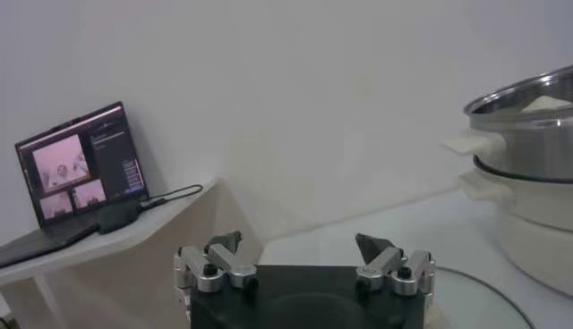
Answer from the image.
camera range to point <165, 40> = 73.3 cm
distance camera to point <328, 117> = 70.9 cm
range delta point <212, 88> minus point <467, 301> = 36.1 cm
point <315, 211> observed depth = 75.8 cm
point <284, 152> distance from viewpoint = 74.2 cm
camera range to point <462, 55> = 63.9 cm
